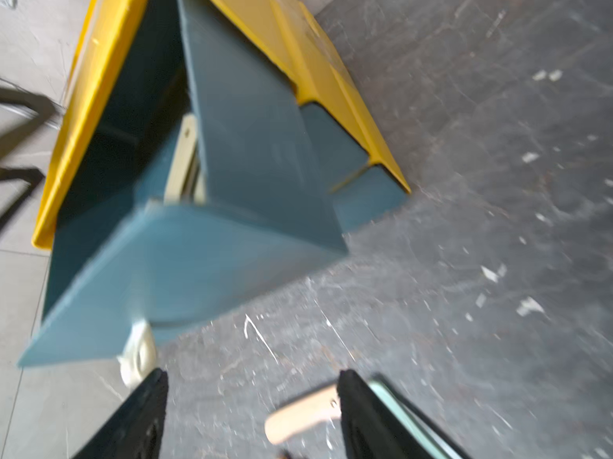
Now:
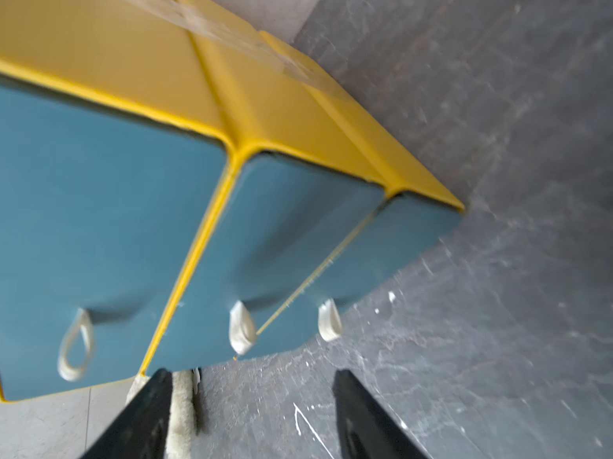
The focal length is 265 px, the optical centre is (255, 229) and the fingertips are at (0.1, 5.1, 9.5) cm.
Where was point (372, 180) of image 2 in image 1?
[364, 147]
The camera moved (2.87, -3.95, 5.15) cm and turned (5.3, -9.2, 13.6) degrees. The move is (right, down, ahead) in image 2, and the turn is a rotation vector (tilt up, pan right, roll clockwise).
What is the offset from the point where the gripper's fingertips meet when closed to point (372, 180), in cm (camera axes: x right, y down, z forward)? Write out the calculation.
Same point in image 1: (364, 147)
Lens distortion: small, but non-square pixels can throw off triangulation
Depth by eye ≈ 10.8 cm
Right of the camera = (x - centre x) * depth / focal length = (372 - 255) * 10.8 / 265 = 4.8 cm
Down from the camera = (y - centre y) * depth / focal length = (180 - 229) * 10.8 / 265 = -2.0 cm
From the fingertips = (right, down, depth) - fingertips = (4.8, -2.0, 10.8) - (0.1, 5.1, 9.5) = (4.7, -7.1, 1.3) cm
Between the fingers? no
